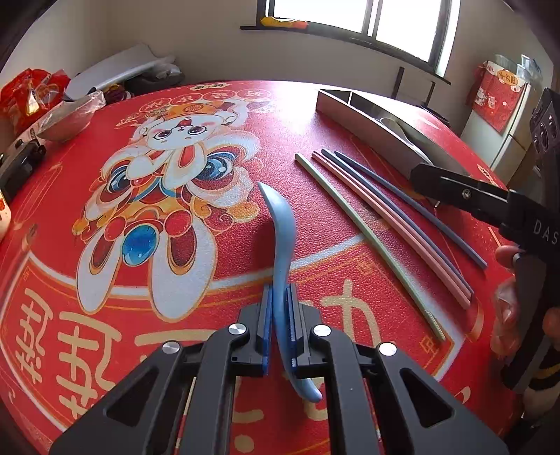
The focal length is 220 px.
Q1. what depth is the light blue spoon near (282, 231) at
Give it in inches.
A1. 5.0 in

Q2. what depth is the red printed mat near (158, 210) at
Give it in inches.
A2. 6.6 in

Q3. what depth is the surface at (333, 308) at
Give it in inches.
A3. 5.1 in

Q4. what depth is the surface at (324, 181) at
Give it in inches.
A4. 7.7 in

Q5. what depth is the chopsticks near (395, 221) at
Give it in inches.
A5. 6.8 in

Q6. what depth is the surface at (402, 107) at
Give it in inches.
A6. 18.8 in

